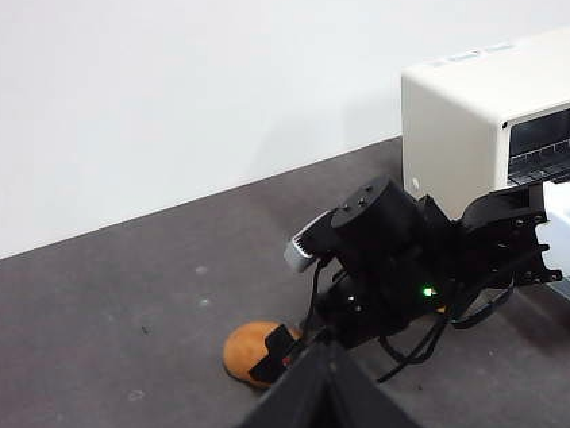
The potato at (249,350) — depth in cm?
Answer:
59.0
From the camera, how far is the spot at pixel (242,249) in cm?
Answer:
83.4
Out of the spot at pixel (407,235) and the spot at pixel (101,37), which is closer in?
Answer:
spot at pixel (407,235)
